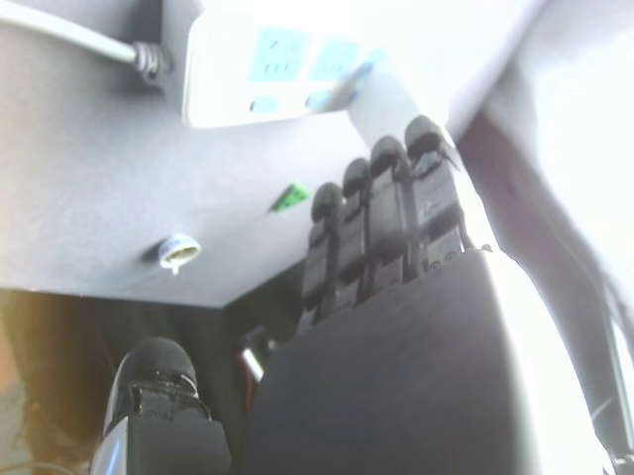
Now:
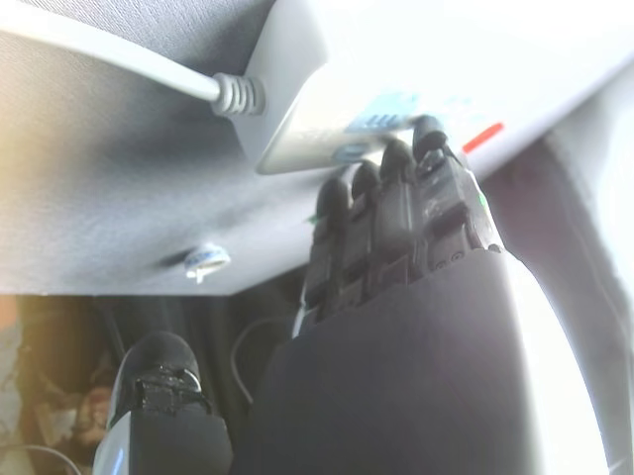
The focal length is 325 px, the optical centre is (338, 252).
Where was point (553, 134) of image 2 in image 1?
[490, 108]
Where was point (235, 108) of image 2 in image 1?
[150, 66]
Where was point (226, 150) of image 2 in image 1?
[166, 124]
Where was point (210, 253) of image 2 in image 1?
[180, 241]
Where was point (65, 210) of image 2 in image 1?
[39, 187]
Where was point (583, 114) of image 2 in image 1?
[509, 80]
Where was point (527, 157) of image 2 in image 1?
[473, 132]
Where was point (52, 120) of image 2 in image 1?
[17, 94]
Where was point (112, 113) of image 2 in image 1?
[62, 87]
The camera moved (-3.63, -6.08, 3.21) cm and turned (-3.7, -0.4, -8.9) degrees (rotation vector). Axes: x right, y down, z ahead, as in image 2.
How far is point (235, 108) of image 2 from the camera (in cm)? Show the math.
Match in image 1: (150, 66)
Lens distortion: small
With the camera's turn undone = (150, 66) rotated by (3.7, 0.4, 8.9) degrees = (179, 10)
Parallax in y = 10 - 108 = -98 px
Pixels from centre = 10 - 252 = -242 px
Depth = (focal length × move down - pixels from centre × move ahead) / parallax = (325 × (-6.08) - (-242) × 3.21) / (-98) = (-1976 - (-776.82)) / (-98) = -1199.18 / (-98) = 12.2 cm
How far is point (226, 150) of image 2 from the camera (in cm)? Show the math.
Match in image 1: (166, 124)
Lens distortion: small
With the camera's turn undone = (166, 124) rotated by (3.7, 0.4, 8.9) degrees = (188, 74)
Parallax in y = 74 - 150 = -76 px
Pixels from centre = 74 - 252 = -178 px
Depth = (focal length × move down - pixels from centre × move ahead) / parallax = (325 × (-6.08) - (-178) × 3.21) / (-76) = (-1976 - (-571.38)) / (-76) = -1404.62 / (-76) = 18.5 cm
